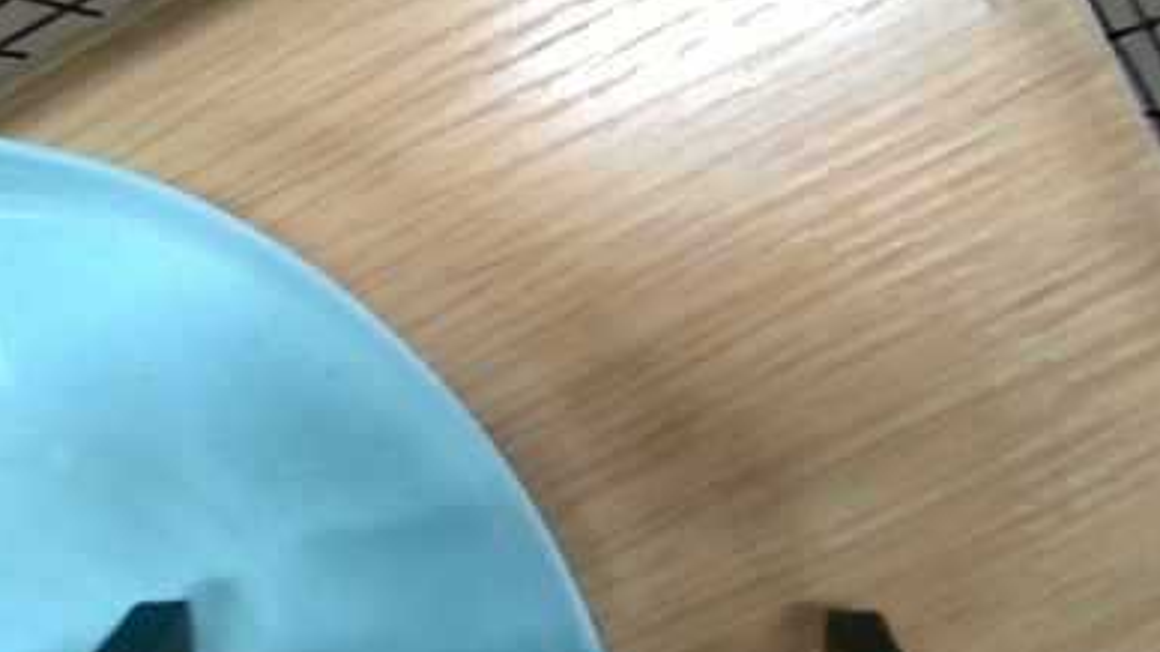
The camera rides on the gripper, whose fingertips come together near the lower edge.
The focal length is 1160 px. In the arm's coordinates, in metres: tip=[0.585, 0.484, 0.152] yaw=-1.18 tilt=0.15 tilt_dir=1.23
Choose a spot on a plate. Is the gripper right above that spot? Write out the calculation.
Plate: pixel (85, 489)
Going straight down, the gripper lands at: (520, 644)
Error right in the image ≈ -0.058 m
Error up in the image ≈ 0.024 m
Image right, in the arm's axes = (cos(yaw), sin(yaw)) = (cos(-1.18), sin(-1.18)) = (0.381, -0.925)
Image up, in the arm's axes = (-sin(yaw), cos(yaw)) = (0.925, 0.381)
Move = error right × image right + error up × image up = -0.058 × (0.381, -0.925) + 0.024 × (0.925, 0.381) = (0.000, 0.063) m
Goal = tip + move = (0.585, 0.484) + (0.000, 0.063) = (0.585, 0.547) m
Length of the move = √(0.000² + 0.063²) = 0.063 m
Lined up (within 0.02 m)? 0.063 ≥ 0.02, so no
